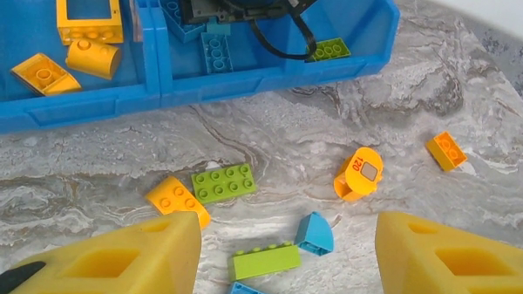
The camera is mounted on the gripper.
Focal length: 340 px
If the photo were cut along a vertical line running between the blue brick near column 315, row 235 and the orange brick near column 171, row 197, which piece would hold the blue brick near column 315, row 235, the right or left one?
=> right
If paper is unrolled rightward across the image from beyond both, which of the blue brick near column 315, row 235 or the orange brick near column 171, row 197 vanishes under it second?
=> the blue brick
